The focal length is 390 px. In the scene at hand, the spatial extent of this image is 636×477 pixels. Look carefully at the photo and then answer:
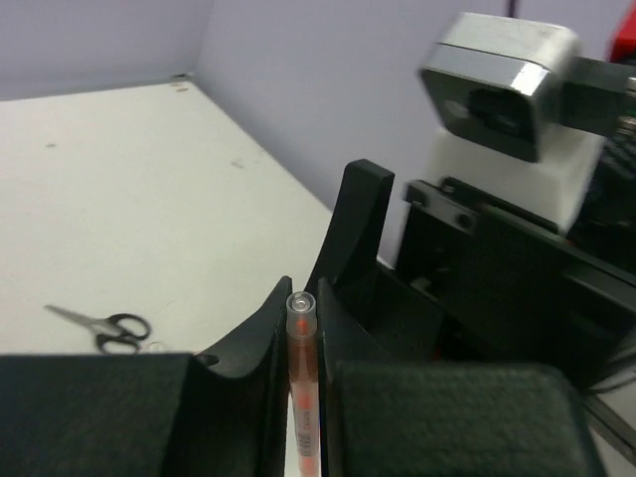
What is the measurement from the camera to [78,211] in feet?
1.761

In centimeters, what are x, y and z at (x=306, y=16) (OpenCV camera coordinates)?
(-3.3, -42.6, 72.7)

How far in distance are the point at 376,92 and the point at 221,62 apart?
15.29 inches

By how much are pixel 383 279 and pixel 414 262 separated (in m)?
0.018

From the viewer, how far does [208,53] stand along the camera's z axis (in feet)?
2.888

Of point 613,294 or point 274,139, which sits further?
point 274,139

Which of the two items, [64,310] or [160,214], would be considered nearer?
[64,310]

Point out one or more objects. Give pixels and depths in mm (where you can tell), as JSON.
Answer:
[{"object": "small black-handled scissors", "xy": [112, 329], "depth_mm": 457}, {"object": "clear barrel", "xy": [303, 398]}]

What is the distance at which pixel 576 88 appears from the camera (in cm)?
10.8

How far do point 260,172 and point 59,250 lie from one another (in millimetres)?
396

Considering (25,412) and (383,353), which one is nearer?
(25,412)

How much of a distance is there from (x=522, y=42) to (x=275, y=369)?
0.112 meters

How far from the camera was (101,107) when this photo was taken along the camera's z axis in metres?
0.689

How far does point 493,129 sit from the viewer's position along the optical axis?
130mm

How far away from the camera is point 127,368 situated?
0.111 ft

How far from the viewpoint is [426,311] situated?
0.570 feet

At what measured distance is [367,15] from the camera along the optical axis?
66.9cm

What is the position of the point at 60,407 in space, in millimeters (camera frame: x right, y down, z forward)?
(-22, 14, 32)
